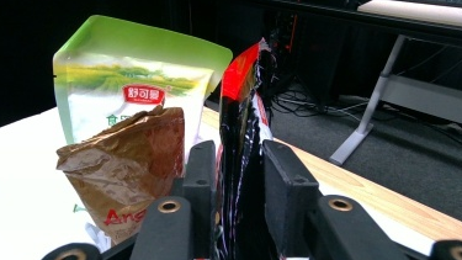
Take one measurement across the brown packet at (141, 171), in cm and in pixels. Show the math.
True size ≈ 7.9 cm
Endpoints: (81, 199), (183, 152)
Apparent size = √((183 - 81)² + (199 - 152)²) = 112 px
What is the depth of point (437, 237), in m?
0.33
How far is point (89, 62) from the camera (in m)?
0.23
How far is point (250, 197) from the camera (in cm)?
10.0
